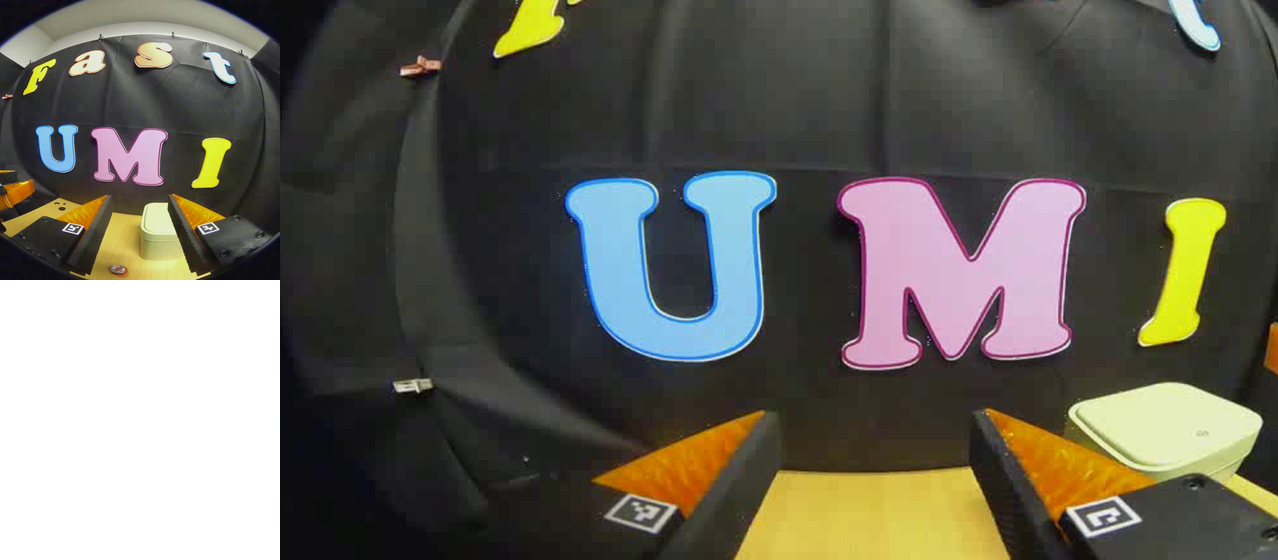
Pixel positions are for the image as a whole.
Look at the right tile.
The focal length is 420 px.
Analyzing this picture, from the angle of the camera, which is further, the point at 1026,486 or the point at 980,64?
the point at 980,64

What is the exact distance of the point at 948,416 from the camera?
58.5 centimetres

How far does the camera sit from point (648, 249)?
1.893 feet

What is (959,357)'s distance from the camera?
0.551m

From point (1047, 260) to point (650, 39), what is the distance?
720 millimetres

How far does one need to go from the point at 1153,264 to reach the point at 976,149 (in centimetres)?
36.9

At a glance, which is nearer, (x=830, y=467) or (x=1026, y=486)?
(x=1026, y=486)

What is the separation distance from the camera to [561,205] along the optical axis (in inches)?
23.26

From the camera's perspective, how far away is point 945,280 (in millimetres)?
524

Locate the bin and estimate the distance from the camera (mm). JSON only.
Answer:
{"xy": [1165, 430], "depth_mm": 267}

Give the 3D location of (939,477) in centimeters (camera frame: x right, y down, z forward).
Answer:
(27.3, 43.2, 65.3)

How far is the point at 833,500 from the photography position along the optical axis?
2.104 ft

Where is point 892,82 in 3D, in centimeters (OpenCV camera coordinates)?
(14.3, -30.2, 48.2)

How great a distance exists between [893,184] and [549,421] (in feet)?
2.710

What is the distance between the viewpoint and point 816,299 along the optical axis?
0.564 m

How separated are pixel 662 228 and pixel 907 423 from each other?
0.499 metres

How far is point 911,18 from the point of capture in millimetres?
459
